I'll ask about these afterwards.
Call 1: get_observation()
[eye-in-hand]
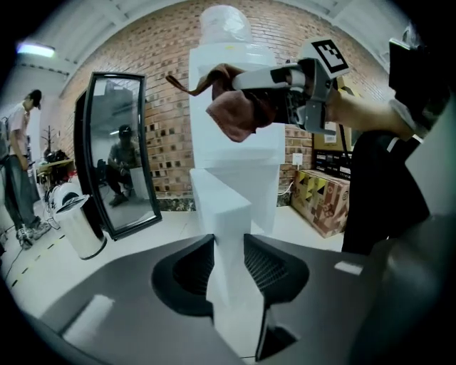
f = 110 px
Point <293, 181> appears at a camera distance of 0.750 m.
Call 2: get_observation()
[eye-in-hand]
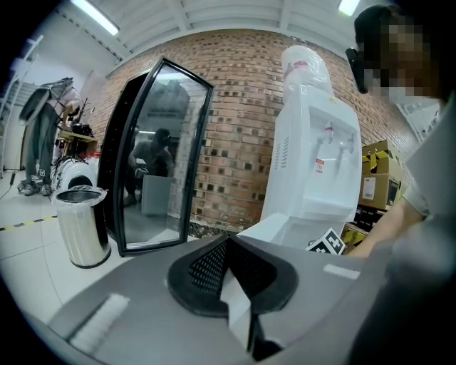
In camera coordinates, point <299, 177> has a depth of 0.260 m.
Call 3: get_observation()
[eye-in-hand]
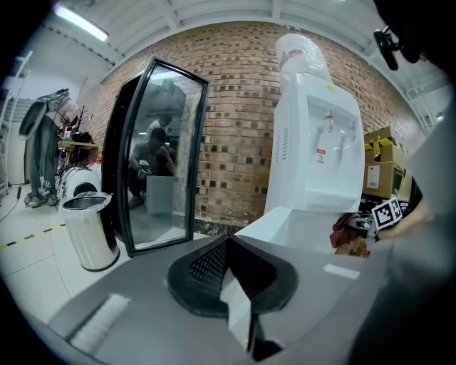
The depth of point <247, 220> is 0.704 m.
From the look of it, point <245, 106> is 0.647 m from the camera.
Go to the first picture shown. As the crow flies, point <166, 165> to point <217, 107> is 0.779 m.
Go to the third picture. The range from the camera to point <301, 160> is 0.250 m.
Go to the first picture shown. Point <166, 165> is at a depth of 0.746 m.
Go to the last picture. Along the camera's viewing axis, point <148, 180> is 0.441 m out.
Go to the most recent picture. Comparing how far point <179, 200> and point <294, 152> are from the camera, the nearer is point <294, 152>.
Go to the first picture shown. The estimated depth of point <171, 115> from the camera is 0.645 m.
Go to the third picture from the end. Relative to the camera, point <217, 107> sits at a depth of 0.110 m.
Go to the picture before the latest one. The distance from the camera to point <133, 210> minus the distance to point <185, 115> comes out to -0.110 m.
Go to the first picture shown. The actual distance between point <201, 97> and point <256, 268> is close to 0.401 m.
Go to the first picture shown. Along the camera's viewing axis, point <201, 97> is 0.276 m out.
